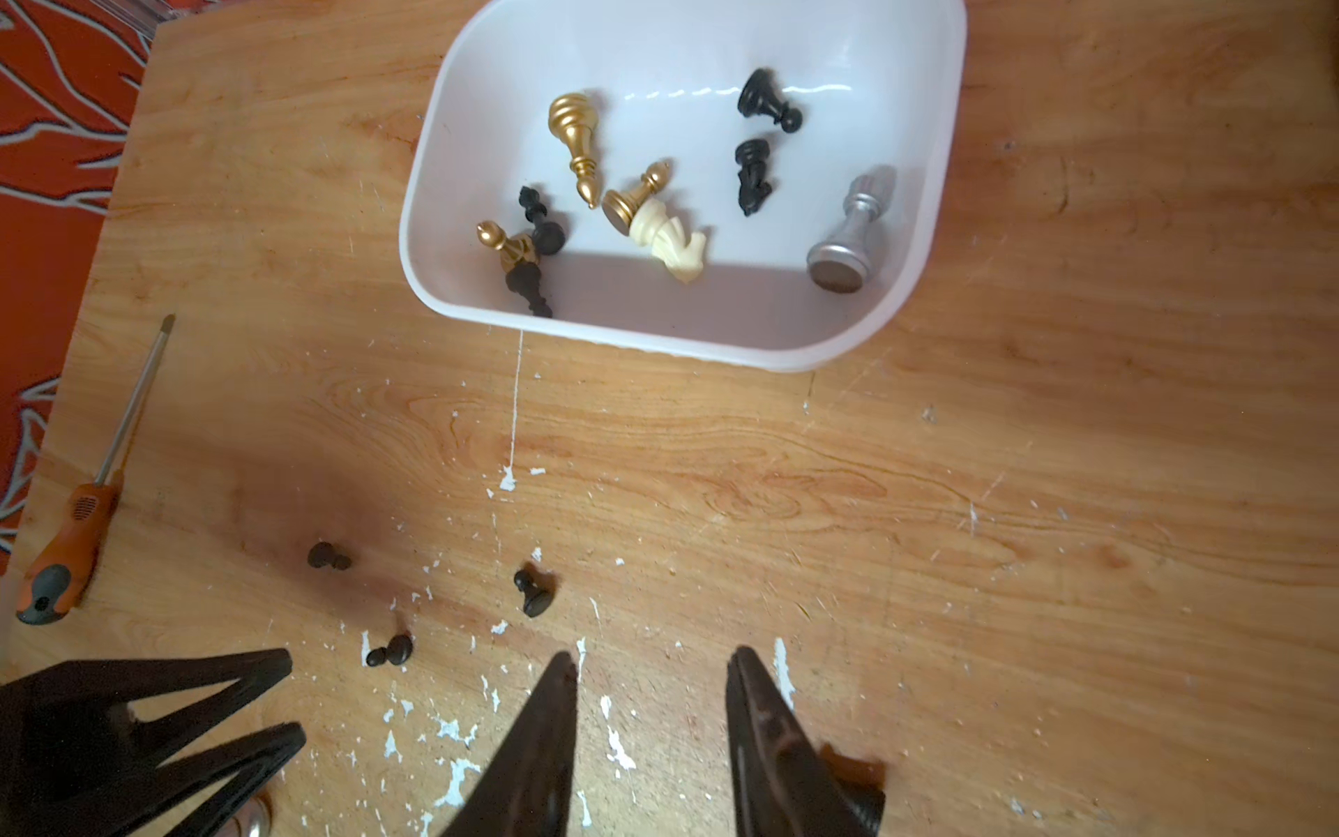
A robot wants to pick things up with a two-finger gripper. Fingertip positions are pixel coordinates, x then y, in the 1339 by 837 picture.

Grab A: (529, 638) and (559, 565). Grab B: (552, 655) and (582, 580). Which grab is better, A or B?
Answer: A

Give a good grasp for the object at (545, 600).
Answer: [[524, 656], [554, 538]]

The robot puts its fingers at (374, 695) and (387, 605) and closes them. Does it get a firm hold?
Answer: Yes

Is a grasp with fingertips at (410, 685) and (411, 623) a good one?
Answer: No

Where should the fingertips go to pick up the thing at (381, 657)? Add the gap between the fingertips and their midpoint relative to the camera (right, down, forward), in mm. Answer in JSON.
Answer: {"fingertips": [[381, 622], [385, 684]], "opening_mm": 33, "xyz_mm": [-167, 141, 289]}

